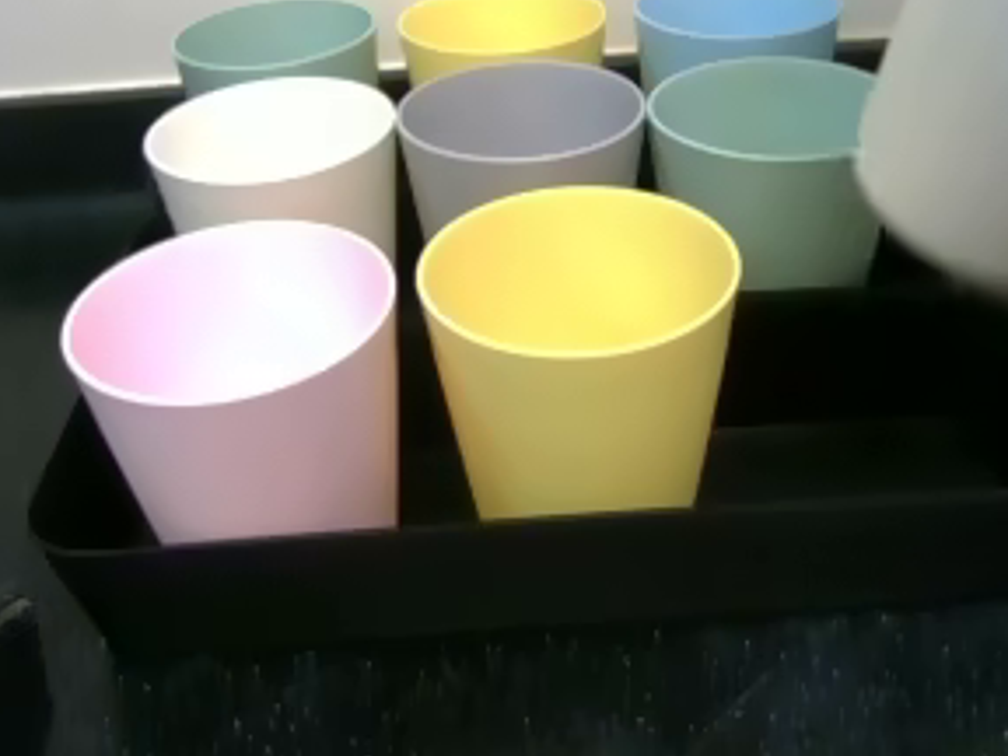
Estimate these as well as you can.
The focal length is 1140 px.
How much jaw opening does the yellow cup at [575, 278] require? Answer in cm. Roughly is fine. The yellow cup at [575, 278]: about 7 cm.
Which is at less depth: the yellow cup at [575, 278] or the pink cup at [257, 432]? That would be the pink cup.
